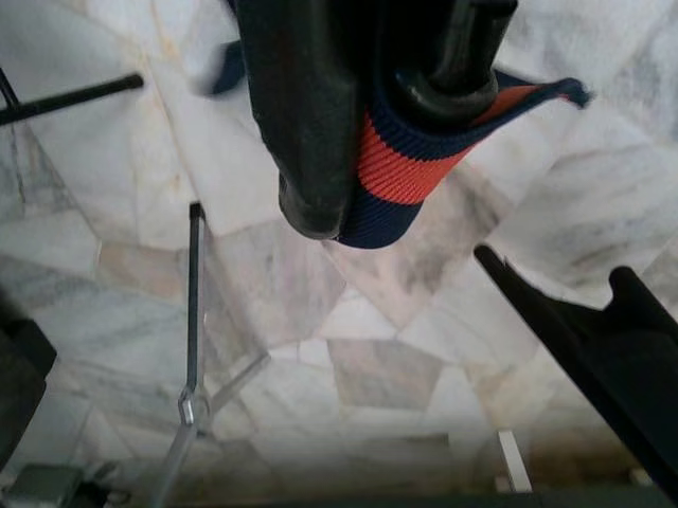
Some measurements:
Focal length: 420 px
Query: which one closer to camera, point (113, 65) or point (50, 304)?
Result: point (113, 65)
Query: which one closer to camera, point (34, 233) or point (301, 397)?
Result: point (34, 233)
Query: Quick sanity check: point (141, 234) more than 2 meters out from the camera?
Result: no
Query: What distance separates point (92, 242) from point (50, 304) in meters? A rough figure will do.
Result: 0.21 meters
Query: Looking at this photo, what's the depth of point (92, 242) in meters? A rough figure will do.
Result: 0.85 meters
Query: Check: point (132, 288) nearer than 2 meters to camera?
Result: yes
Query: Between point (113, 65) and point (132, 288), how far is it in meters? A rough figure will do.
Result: 0.45 meters
